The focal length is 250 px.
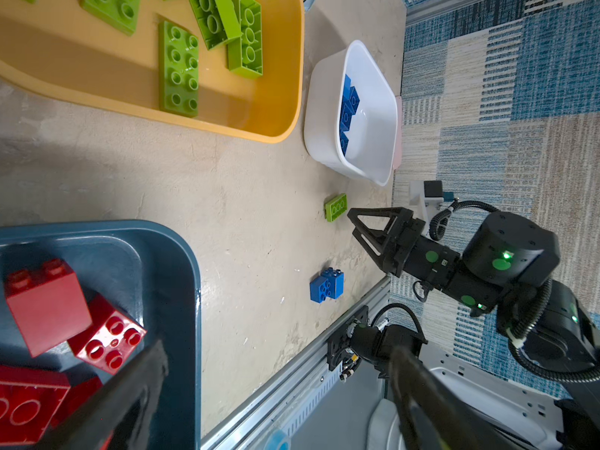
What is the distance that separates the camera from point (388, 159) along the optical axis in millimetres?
529

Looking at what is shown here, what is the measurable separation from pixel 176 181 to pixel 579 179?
31.48 inches

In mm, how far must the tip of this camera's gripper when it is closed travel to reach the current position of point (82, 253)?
171

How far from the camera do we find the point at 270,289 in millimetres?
343

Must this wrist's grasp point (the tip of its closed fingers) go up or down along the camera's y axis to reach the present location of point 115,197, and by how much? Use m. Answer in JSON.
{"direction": "up", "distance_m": 0.069}

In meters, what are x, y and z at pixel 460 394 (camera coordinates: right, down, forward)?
(0.274, 0.273, 0.462)

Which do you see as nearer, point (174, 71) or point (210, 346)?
point (174, 71)

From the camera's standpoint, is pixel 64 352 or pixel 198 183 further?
pixel 198 183

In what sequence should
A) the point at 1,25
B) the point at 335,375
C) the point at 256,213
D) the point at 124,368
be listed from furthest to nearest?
the point at 335,375 → the point at 256,213 → the point at 1,25 → the point at 124,368

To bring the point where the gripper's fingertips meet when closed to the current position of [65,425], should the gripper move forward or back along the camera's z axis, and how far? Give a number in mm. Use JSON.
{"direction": "back", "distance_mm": 39}

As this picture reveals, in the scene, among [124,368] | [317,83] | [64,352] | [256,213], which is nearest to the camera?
[124,368]

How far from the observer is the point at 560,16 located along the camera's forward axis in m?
0.582

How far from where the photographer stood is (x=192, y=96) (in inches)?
8.46

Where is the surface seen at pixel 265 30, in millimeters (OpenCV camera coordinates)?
(-38, -199, 267)

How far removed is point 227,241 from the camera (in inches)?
10.76

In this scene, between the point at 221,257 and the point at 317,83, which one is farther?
the point at 317,83

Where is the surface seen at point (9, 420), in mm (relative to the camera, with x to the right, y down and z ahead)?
(-169, 107, 135)

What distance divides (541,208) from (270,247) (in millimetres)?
662

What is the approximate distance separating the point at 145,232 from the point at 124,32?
0.467 feet

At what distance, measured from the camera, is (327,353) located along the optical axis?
51.7 centimetres

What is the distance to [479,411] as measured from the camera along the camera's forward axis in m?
0.451

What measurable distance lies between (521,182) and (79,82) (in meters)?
0.825

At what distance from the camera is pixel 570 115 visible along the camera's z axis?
1.920ft

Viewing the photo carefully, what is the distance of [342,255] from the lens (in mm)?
523

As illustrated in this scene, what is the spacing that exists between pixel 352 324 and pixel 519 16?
2.531ft

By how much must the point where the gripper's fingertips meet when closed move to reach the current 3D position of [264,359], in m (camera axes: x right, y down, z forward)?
(-0.043, 0.127, 0.256)

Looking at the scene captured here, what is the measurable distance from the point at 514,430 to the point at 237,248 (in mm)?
504
